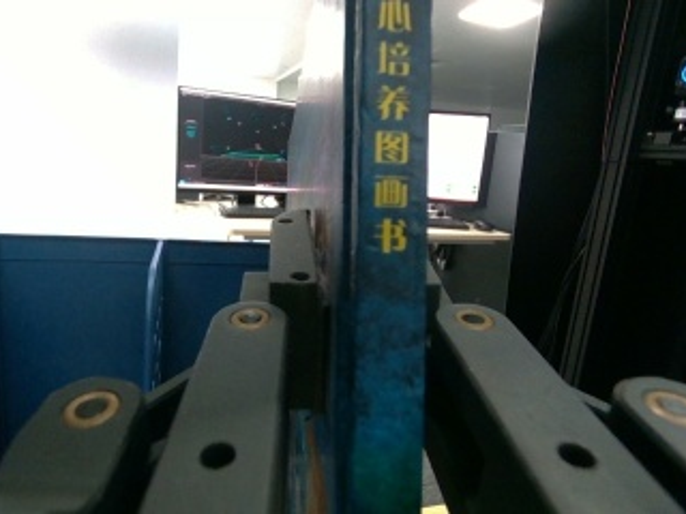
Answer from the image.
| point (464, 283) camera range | 1979mm |
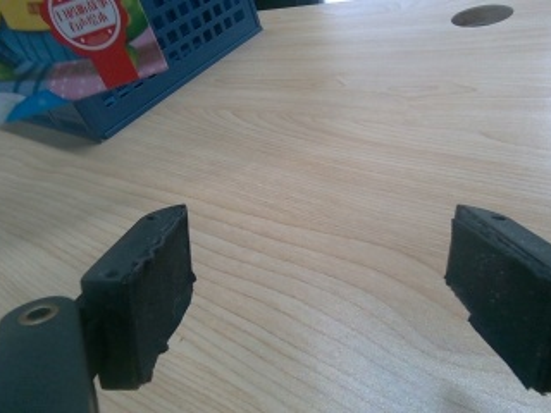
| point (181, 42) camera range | 403mm |
